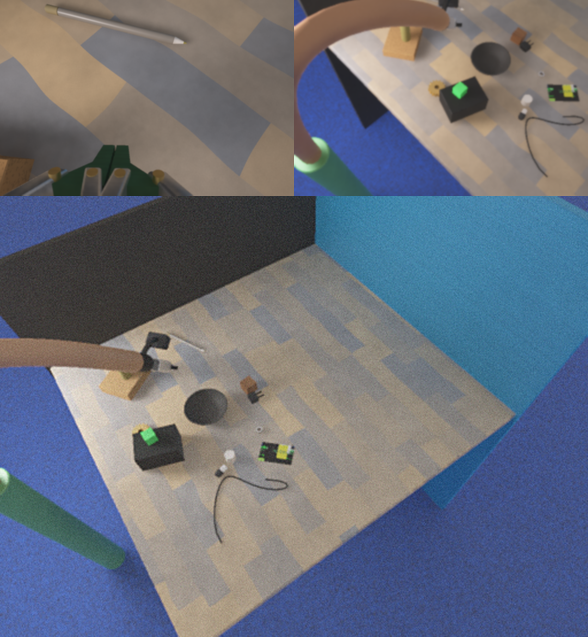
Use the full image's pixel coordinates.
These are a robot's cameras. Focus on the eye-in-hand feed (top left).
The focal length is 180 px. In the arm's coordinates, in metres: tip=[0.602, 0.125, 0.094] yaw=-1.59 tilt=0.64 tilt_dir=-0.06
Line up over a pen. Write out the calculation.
Pen: pixel (113, 25)
Spot straight below the gripper: (121, 156)
Offset right in the picture: about -0.014 m
Offset up in the picture: about 0.120 m
Picture right, in the arm's axes = (cos(yaw), sin(yaw)) = (cos(-1.59), sin(-1.59)) = (-0.019, -1.000)
Picture up, in the arm's axes = (-sin(yaw), cos(yaw)) = (1.000, -0.019)
Move = offset right * picture right + offset up * picture up = -0.014 * (-0.019, -1.000) + 0.120 * (1.000, -0.019) = (0.120, 0.012) m
Target = tip + move = (0.602, 0.125) + (0.120, 0.012) = (0.722, 0.137) m
Distance to move = sqrt(0.120^2 + 0.012^2) = 0.121 m
Already lined up (within 0.02 m)? 0.121 >= 0.02, so no
